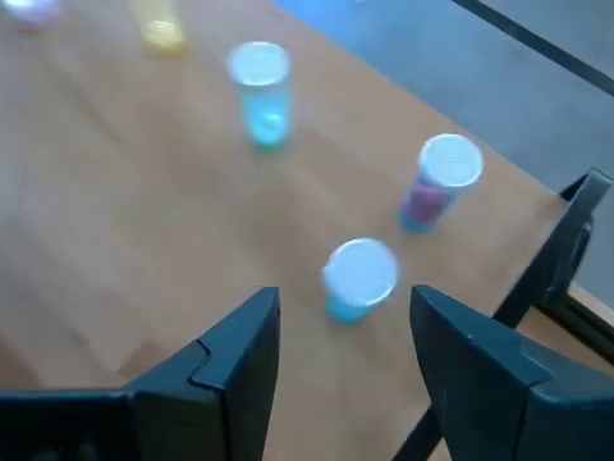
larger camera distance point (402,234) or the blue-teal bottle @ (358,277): Point (402,234).
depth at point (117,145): 25.1 centimeters.
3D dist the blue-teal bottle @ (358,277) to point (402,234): 7.7 centimeters.
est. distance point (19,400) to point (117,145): 24.3 centimeters.
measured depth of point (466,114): 146.9 centimeters.
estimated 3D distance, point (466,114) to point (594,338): 127.2 centimeters.
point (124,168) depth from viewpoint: 24.5 centimeters.
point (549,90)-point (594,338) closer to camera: Point (594,338).
